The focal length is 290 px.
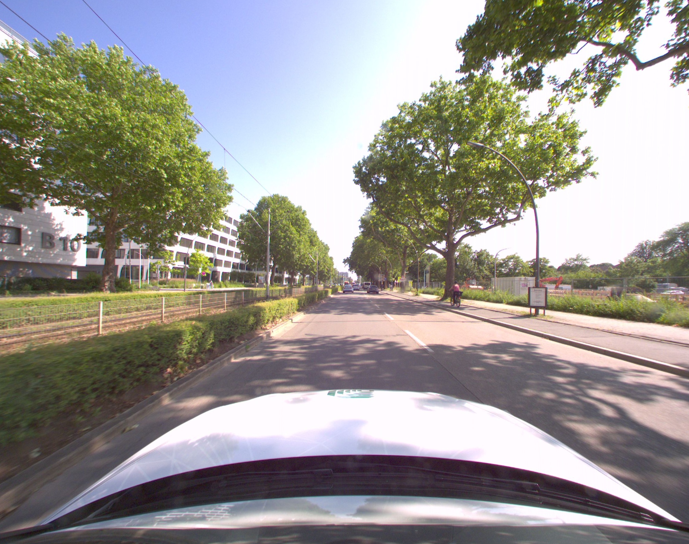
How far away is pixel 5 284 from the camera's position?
22532 mm

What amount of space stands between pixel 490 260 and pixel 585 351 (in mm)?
75046

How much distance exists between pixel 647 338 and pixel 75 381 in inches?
475

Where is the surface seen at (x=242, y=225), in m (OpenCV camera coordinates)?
(-26.08, -11.55, 73.65)

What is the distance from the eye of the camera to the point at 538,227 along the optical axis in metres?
13.5

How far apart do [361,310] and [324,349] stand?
390 inches

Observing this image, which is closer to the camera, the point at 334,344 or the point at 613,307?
the point at 334,344

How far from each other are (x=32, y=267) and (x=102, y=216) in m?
10.2

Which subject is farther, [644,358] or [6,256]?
[6,256]

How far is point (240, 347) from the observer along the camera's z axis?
21.7 feet

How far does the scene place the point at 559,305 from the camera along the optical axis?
1636 centimetres

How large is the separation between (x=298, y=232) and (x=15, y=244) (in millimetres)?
52376

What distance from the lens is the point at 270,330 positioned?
8985 mm

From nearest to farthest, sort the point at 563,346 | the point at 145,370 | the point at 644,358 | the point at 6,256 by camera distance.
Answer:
1. the point at 145,370
2. the point at 644,358
3. the point at 563,346
4. the point at 6,256

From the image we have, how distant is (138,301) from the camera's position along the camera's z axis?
1316 centimetres

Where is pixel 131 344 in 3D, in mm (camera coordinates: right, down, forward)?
(-2666, 898, 3588)

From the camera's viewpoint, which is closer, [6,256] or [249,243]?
[6,256]

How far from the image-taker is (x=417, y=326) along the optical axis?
416 inches

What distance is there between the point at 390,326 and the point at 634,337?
23.0 feet

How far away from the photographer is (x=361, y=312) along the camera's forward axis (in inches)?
608

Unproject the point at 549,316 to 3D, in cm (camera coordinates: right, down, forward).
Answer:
(945, 203, 1305)

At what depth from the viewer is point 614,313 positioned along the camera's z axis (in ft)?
41.9

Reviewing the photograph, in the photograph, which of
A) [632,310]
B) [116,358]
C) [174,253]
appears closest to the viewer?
[116,358]
